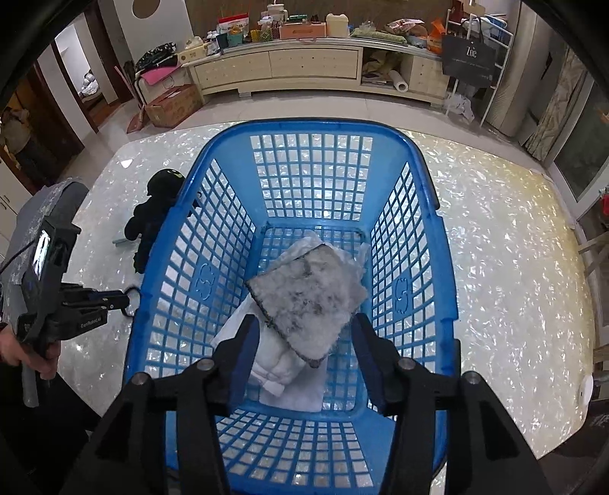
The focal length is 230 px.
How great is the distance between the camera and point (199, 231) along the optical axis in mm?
185

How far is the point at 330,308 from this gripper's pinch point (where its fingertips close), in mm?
70

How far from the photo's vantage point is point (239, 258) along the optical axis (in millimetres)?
246

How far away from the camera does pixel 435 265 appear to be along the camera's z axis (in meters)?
0.117

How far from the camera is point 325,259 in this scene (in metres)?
0.219

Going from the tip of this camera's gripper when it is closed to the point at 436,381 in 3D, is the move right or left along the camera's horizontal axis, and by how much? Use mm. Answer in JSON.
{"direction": "right", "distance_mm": 47}

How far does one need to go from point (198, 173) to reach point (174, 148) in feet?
1.199

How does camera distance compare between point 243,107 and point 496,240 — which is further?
point 243,107

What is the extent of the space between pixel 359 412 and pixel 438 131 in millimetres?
1452

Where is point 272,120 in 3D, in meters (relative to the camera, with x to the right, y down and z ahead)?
(-0.031, -0.121, 0.176)

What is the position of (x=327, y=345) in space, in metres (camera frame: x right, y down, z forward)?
(0.016, 0.069, 0.176)

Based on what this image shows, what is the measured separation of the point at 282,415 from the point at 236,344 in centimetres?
14.8

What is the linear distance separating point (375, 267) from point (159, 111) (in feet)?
5.540

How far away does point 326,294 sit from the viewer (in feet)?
0.663

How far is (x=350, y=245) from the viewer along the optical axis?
0.273 metres

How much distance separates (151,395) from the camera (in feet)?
0.185

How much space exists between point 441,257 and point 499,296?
226 millimetres

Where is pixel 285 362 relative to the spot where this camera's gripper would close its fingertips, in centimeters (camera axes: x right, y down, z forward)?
(-1.9, 5.0, 5.2)

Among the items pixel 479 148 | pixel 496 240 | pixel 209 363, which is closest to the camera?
pixel 209 363

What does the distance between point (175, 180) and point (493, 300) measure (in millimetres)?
475

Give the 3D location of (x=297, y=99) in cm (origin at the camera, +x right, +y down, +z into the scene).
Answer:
(-6.1, -100.8, 122.0)

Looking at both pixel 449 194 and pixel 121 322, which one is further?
pixel 449 194

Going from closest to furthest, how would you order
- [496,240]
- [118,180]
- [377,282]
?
[377,282]
[496,240]
[118,180]

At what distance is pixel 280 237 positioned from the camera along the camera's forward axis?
28.2cm

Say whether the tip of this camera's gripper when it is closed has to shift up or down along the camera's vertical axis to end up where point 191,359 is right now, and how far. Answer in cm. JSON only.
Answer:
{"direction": "down", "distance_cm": 4.1}

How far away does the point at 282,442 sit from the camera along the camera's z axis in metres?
0.132

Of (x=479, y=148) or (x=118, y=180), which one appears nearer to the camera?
(x=118, y=180)
